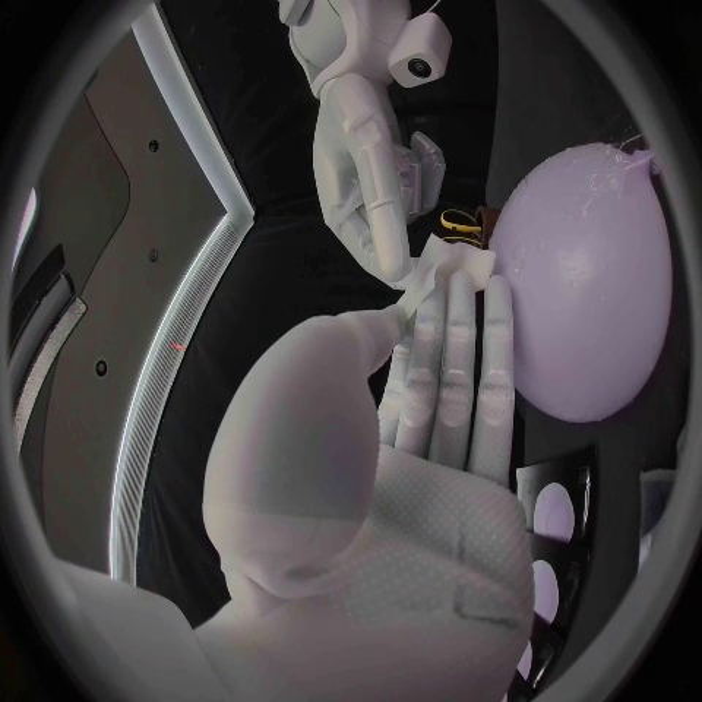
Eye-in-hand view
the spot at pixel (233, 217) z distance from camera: 114 centimetres
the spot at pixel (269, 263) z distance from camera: 104 centimetres
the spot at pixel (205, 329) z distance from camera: 105 centimetres
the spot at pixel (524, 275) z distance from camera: 10 centimetres
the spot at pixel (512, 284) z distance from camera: 11 centimetres
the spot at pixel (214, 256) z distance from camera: 111 centimetres
